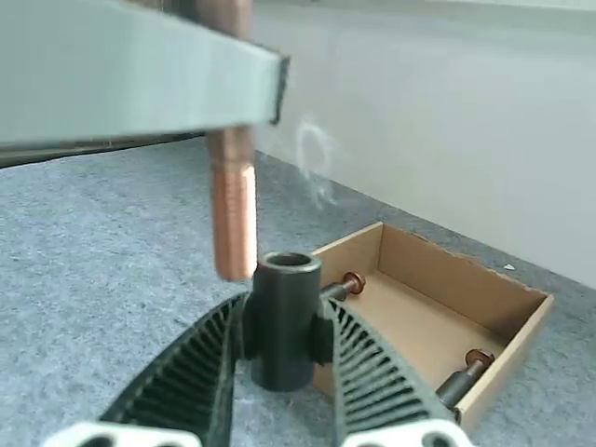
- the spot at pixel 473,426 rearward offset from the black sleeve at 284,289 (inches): 5.3
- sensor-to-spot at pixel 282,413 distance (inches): 10.0
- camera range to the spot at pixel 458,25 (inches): 17.2
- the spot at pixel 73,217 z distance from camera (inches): 17.7
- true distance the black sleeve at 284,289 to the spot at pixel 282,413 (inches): 6.9
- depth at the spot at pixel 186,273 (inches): 14.8
